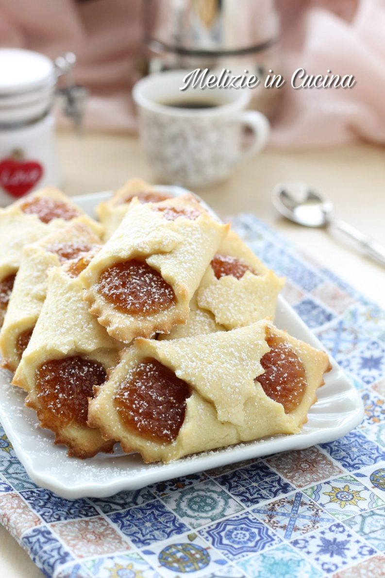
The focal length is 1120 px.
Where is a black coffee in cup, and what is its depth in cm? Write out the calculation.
Position in the image: (192, 103)
Edges: (160, 103), (224, 103)
Span in pixels = 224 - 160 = 64 px
Real span: about 3.5 cm
Depth = focal length * real span / span in pixels = 1120 * 3.5 / 64 = 61.2 cm
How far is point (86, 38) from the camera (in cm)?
69.5
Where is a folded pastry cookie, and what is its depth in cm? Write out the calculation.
Position in the image: (208, 391)
Edges: (88, 414), (327, 367)
Span in pixels = sqrt((327 - 88)^2 + (414 - 367)^2) = 244 px
Real span: about 9.1 cm
Depth = focal length * real span / span in pixels = 1120 * 9.1 / 244 = 41.8 cm
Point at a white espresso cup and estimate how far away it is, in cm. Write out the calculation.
Position in the image: (196, 129)
Edges: (138, 110), (259, 151)
Span in pixels = sqrt((259 - 138)^2 + (151 - 110)^2) = 128 px
Real span: about 6.9 cm
Depth = focal length * real span / span in pixels = 1120 * 6.9 / 128 = 60.4 cm
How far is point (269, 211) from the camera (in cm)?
60.1
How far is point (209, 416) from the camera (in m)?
0.414
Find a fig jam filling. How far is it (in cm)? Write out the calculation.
Position in the image: (152, 401)
Edges: (140, 363), (166, 441)
Span in pixels = sqrt((166 - 140)^2 + (441 - 363)^2) = 82 px
Real span: about 3.1 cm
Depth = focal length * real span / span in pixels = 1120 * 3.1 / 82 = 42.3 cm
